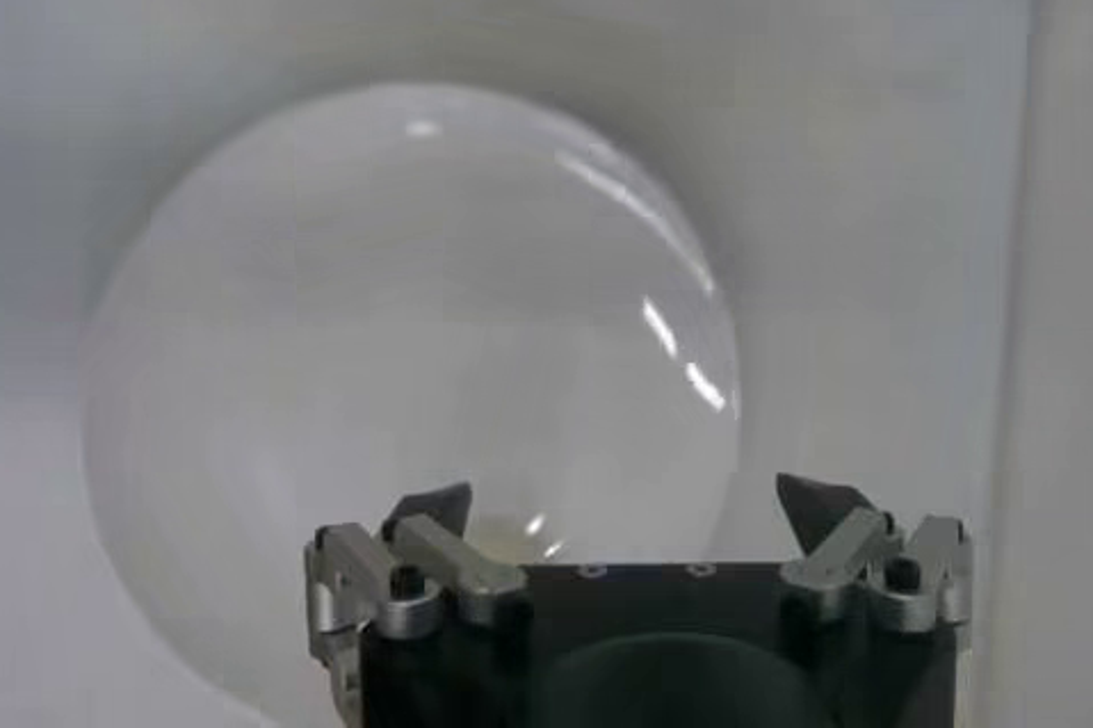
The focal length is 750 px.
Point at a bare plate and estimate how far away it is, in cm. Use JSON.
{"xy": [318, 348], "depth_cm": 36.0}
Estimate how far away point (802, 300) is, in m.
0.442
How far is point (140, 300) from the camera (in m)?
0.327
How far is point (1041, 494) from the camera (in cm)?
47.0
